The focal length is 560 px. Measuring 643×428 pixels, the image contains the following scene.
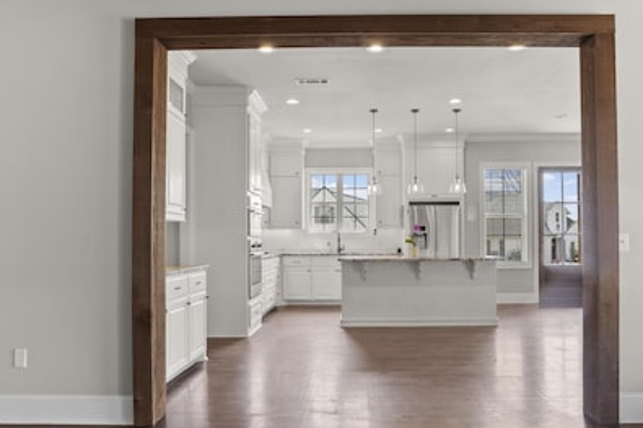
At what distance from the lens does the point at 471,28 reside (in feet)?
10.5

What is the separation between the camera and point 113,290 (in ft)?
10.8

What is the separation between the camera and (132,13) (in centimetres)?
339

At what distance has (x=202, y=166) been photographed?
21.2ft

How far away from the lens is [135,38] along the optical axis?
336 cm

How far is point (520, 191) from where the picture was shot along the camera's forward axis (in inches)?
371

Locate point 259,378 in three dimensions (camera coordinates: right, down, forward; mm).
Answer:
(-480, 1296, 4350)

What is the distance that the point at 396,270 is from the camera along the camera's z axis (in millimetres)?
7057

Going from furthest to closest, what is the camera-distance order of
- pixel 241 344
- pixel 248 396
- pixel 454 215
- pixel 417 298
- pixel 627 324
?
1. pixel 454 215
2. pixel 417 298
3. pixel 241 344
4. pixel 248 396
5. pixel 627 324

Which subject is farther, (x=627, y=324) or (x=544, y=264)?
(x=544, y=264)

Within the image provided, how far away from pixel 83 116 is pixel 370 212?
701 cm

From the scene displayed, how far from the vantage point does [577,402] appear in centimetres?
346

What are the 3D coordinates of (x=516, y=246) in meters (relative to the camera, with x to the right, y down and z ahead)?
(3.36, 0.56, 9.33)

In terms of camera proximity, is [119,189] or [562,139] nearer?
[119,189]

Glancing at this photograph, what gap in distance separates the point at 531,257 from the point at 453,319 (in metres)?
2.99

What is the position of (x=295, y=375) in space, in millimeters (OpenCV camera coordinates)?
(-203, 1300, 4435)

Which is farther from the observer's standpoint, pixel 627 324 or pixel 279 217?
pixel 279 217

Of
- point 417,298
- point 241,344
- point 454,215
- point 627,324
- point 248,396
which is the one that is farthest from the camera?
point 454,215

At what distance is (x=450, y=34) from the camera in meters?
3.24

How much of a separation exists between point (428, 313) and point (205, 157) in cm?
335

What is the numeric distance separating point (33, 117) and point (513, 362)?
13.4ft

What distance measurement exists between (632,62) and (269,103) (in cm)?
489

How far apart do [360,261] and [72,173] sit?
4.30 metres
